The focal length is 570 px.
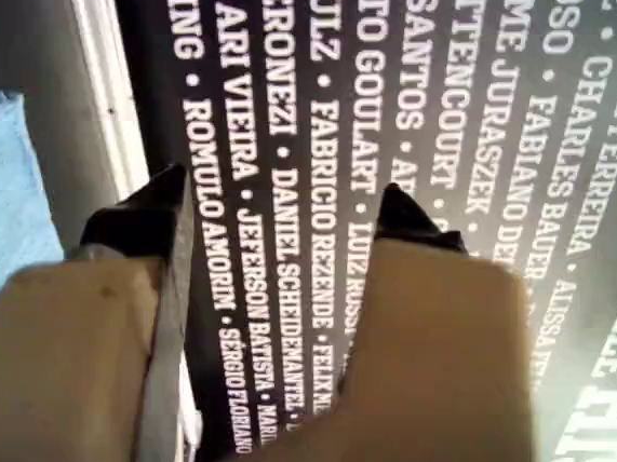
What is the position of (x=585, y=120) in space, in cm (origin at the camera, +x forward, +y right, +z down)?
(59.0, 27.9, -11.2)

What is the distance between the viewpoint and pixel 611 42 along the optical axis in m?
0.540

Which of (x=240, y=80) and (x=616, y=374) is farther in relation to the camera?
(x=616, y=374)

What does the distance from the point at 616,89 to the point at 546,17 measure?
109 mm

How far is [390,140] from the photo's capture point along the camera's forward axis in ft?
1.980

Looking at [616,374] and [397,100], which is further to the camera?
[616,374]

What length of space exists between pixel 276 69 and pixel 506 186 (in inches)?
11.27

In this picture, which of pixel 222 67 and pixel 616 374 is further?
pixel 616 374

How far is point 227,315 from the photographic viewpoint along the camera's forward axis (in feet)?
2.521

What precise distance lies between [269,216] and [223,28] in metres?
0.224

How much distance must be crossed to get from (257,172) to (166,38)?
171 millimetres

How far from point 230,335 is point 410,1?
492 millimetres

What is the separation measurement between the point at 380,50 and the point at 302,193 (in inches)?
7.15

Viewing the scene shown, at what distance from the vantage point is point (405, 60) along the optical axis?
54.9 centimetres

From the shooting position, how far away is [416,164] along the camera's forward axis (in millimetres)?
623

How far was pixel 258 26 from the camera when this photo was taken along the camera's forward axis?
52.4 cm

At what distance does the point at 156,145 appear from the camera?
600 millimetres

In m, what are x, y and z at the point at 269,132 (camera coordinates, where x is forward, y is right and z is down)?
(0.594, -0.041, -0.104)

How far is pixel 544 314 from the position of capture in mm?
766

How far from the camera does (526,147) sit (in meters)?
0.610

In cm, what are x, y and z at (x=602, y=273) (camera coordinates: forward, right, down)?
(71.9, 36.1, 5.3)
